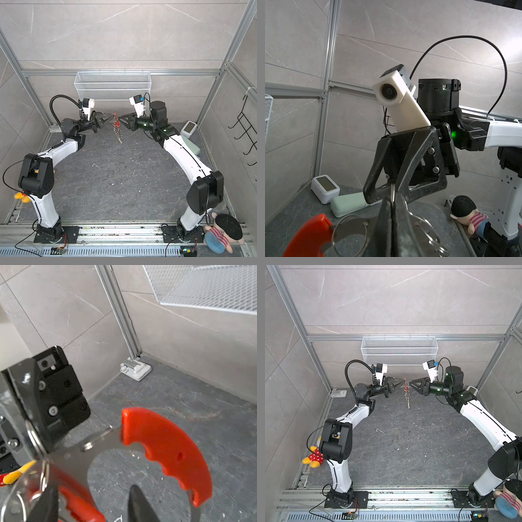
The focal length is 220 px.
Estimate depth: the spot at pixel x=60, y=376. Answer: 0.184 m
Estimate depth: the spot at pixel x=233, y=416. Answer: 0.542 m
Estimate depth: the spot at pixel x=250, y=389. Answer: 0.552 m
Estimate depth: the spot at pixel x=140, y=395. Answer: 0.689 m
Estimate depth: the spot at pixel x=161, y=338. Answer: 0.708 m
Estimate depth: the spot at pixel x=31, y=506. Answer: 0.104 m
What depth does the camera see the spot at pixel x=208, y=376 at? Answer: 0.641 m
